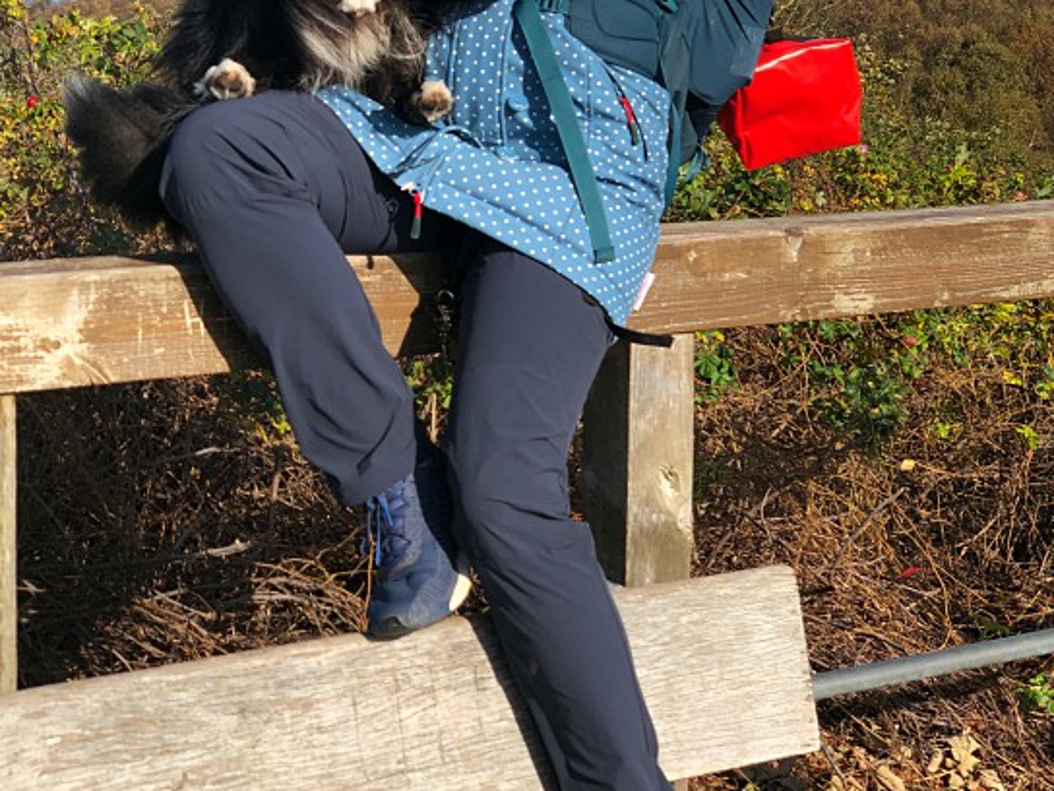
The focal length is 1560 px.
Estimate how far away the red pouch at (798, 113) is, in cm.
244.5
